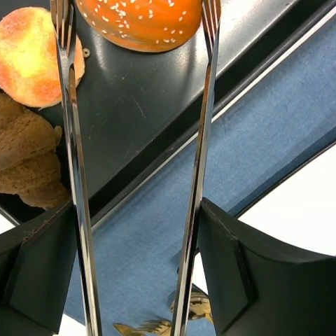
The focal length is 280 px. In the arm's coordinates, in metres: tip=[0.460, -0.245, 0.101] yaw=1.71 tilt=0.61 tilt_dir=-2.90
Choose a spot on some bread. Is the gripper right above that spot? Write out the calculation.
Bread: at (140, 19)
Where the gripper would land: (146, 167)
Error right in the image ~ 0.000 m
Error up in the image ~ 0.097 m
Image right, in the arm's axes = (cos(yaw), sin(yaw)) = (cos(1.71), sin(1.71)) = (-0.139, 0.990)
Image up, in the arm's axes = (-sin(yaw), cos(yaw)) = (-0.990, -0.139)
Move = error right * image right + error up * image up = 0.000 * (-0.139, 0.990) + 0.097 * (-0.990, -0.139) = (-0.096, -0.013) m
New position = tip + move = (0.460, -0.245) + (-0.096, -0.013) = (0.364, -0.258) m
Length of the move = sqrt((-0.096)**2 + (-0.013)**2) = 0.097 m
Lined up (within 0.02 m)? 0.097 >= 0.02, so no
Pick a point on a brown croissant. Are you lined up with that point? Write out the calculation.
Brown croissant: at (7, 143)
Where the gripper would land: (146, 167)
Error right in the image ~ -0.092 m
Error up in the image ~ 0.025 m
Image right, in the arm's axes = (cos(yaw), sin(yaw)) = (cos(1.71), sin(1.71)) = (-0.139, 0.990)
Image up, in the arm's axes = (-sin(yaw), cos(yaw)) = (-0.990, -0.139)
Move = error right * image right + error up * image up = -0.092 * (-0.139, 0.990) + 0.025 * (-0.990, -0.139) = (-0.012, -0.095) m
New position = tip + move = (0.460, -0.245) + (-0.012, -0.095) = (0.448, -0.340) m
Length of the move = sqrt((-0.012)**2 + (-0.095)**2) = 0.096 m
Lined up (within 0.02 m)? 0.096 >= 0.02, so no
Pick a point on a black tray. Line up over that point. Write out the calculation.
Black tray: at (133, 105)
Where the gripper would land: (146, 167)
Error right in the image ~ -0.011 m
Error up in the image ~ 0.048 m
Image right, in the arm's axes = (cos(yaw), sin(yaw)) = (cos(1.71), sin(1.71)) = (-0.139, 0.990)
Image up, in the arm's axes = (-sin(yaw), cos(yaw)) = (-0.990, -0.139)
Move = error right * image right + error up * image up = -0.011 * (-0.139, 0.990) + 0.048 * (-0.990, -0.139) = (-0.046, -0.018) m
New position = tip + move = (0.460, -0.245) + (-0.046, -0.018) = (0.414, -0.263) m
Length of the move = sqrt((-0.046)**2 + (-0.018)**2) = 0.049 m
Lined up before the move (within 0.02 m)? 0.049 >= 0.02, so no
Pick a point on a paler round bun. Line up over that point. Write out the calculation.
Paler round bun: at (28, 57)
Where the gripper would land: (146, 167)
Error right in the image ~ -0.074 m
Error up in the image ~ 0.081 m
Image right, in the arm's axes = (cos(yaw), sin(yaw)) = (cos(1.71), sin(1.71)) = (-0.139, 0.990)
Image up, in the arm's axes = (-sin(yaw), cos(yaw)) = (-0.990, -0.139)
Move = error right * image right + error up * image up = -0.074 * (-0.139, 0.990) + 0.081 * (-0.990, -0.139) = (-0.070, -0.085) m
New position = tip + move = (0.460, -0.245) + (-0.070, -0.085) = (0.390, -0.330) m
Length of the move = sqrt((-0.070)**2 + (-0.085)**2) = 0.110 m
Lined up before the move (within 0.02 m)? 0.110 >= 0.02, so no
